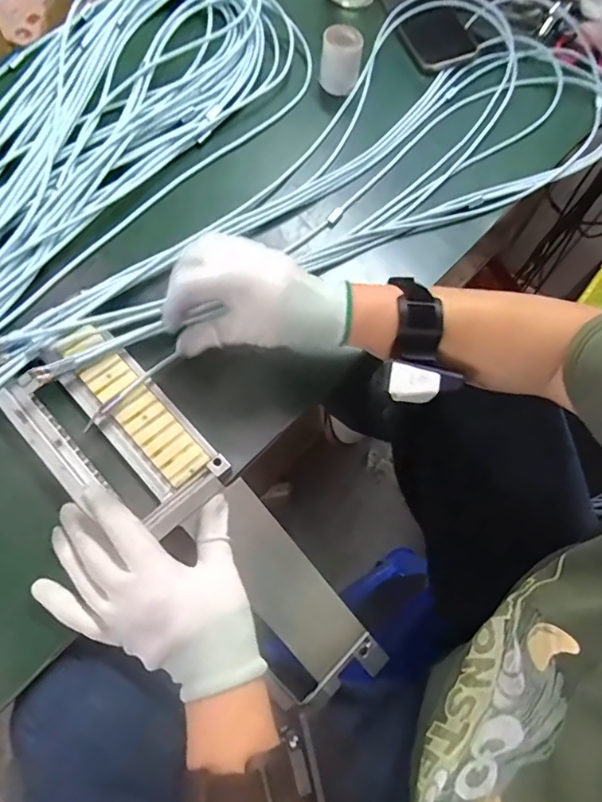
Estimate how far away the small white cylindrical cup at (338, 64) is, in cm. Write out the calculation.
Endpoints: (344, 24), (336, 97)
Physical size ≈ 8.1 cm
Size in pixels = √((344 - 336)² + (97 - 24)²) = 73 px
Focal length ≈ 490 px
Depth = focal length · physical size / size in pixels = 490 · 8.1 / 73 = 54.4 cm
